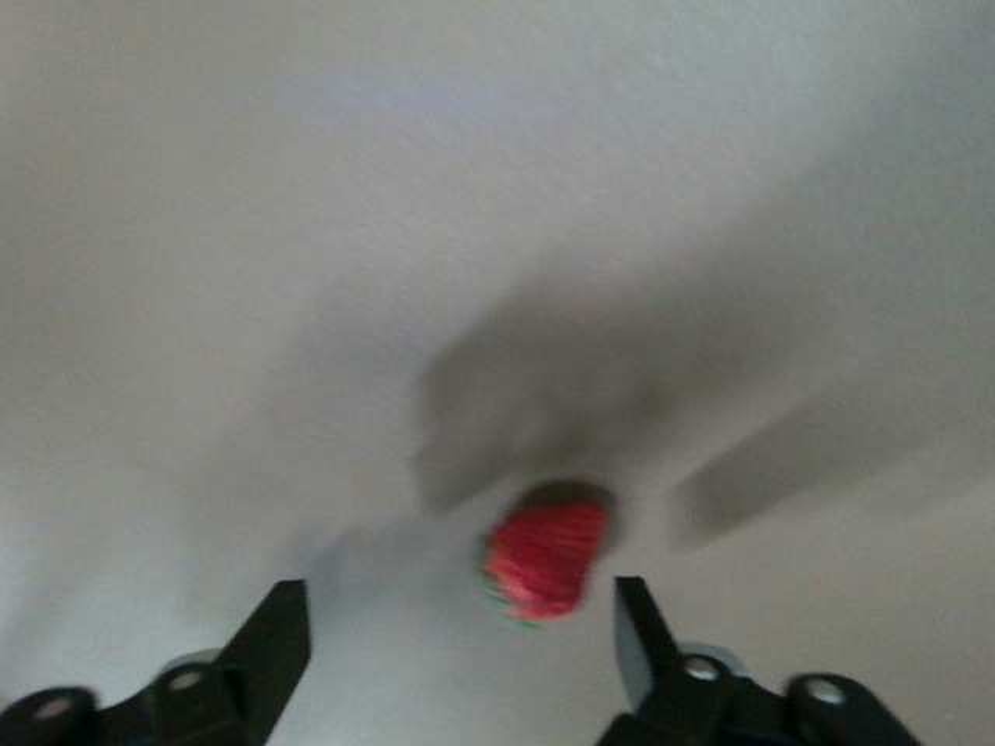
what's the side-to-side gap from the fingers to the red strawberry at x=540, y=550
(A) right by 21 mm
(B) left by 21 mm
A

